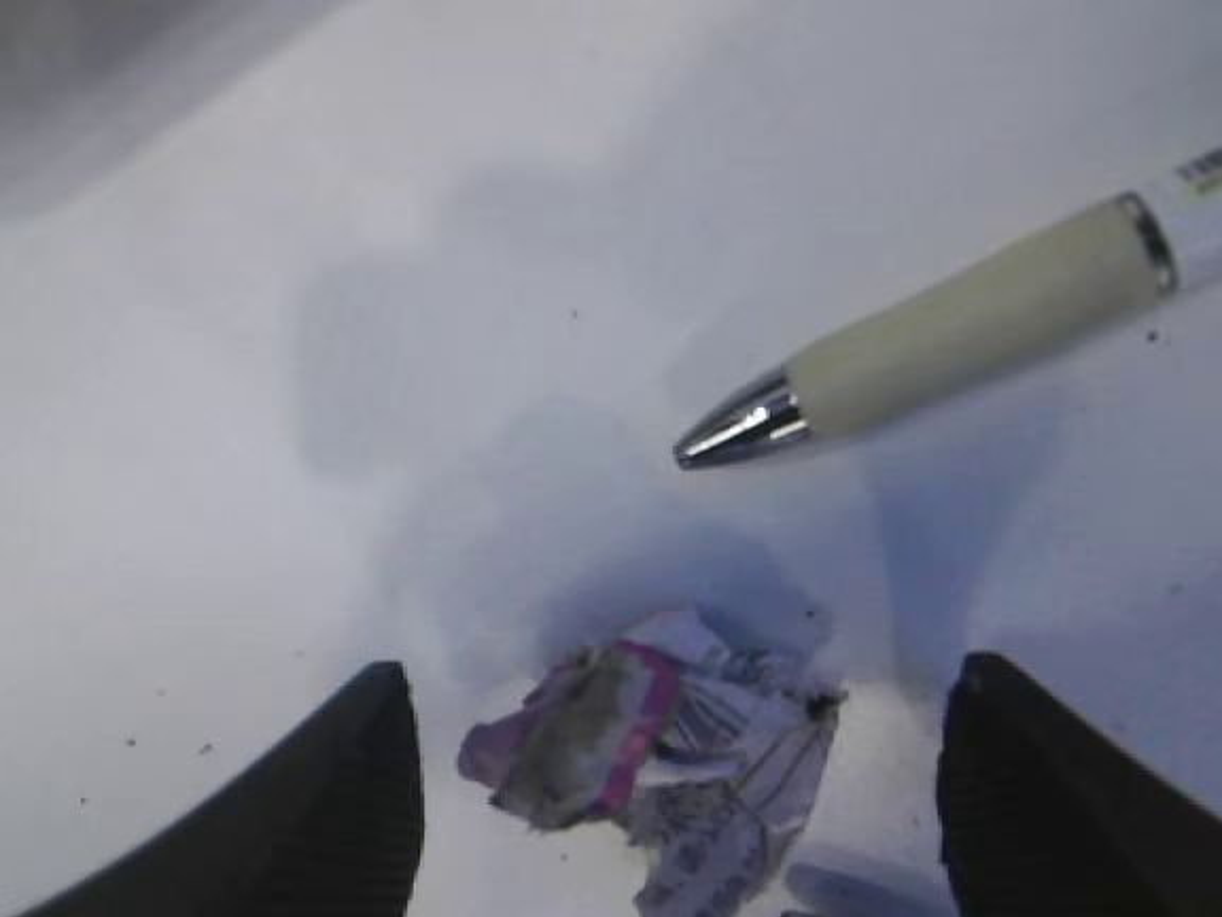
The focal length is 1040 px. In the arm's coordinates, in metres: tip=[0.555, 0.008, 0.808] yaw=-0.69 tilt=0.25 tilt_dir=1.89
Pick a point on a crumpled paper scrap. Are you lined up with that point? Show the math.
Crumpled paper scrap: at (650, 767)
Spot straight below the gripper: (672, 687)
Error right in the picture ≈ 0.000 m
Error up in the picture ≈ -0.004 m
Picture right, in the arm's axes = (cos(yaw), sin(yaw)) = (cos(-0.69), sin(-0.69)) = (0.771, -0.637)
Picture up, in the arm's axes = (-sin(yaw), cos(yaw)) = (0.637, 0.771)
Move = error right · picture right + error up · picture up = 0.000 · (0.771, -0.637) + (-0.004) · (0.637, 0.771) = (-0.003, -0.003) m
Target = tip + move = (0.555, 0.008) + (-0.003, -0.003) = (0.552, 0.005) m
Distance to move = √((-0.003)² + (-0.003)²) = 0.004 m
Lined up (within 0.02 m)? 0.004 < 0.02, so yes
